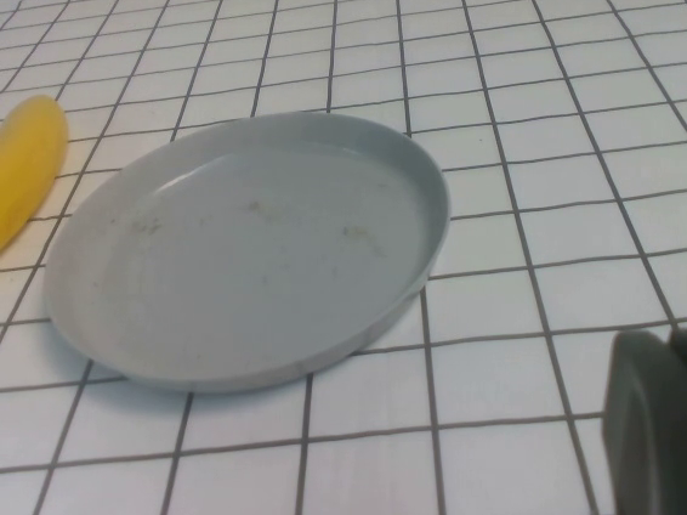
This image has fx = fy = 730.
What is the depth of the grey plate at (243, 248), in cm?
33.0
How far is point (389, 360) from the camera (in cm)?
29.9
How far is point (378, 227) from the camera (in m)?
0.358
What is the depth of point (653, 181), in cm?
36.2
